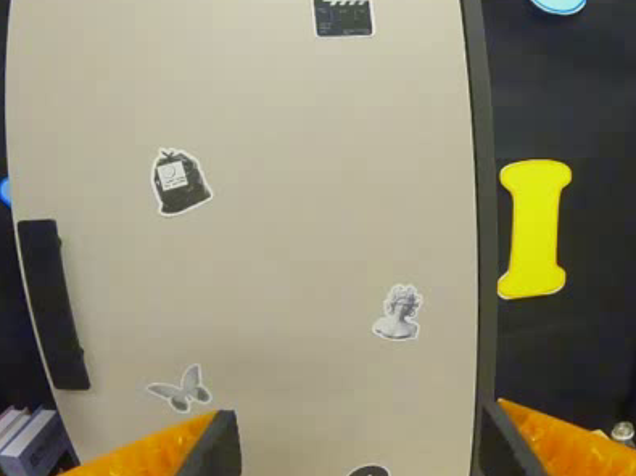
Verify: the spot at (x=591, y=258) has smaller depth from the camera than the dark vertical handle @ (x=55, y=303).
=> No.
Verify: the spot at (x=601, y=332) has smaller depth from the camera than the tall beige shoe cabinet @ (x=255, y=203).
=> No.
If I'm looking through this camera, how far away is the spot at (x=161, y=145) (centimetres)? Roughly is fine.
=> About 34cm.
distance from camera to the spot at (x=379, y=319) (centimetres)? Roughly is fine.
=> Roughly 37cm from the viewpoint.
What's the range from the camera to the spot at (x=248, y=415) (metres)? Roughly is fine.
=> Estimated at 0.38m.
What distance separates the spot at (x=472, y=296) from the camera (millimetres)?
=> About 371mm.
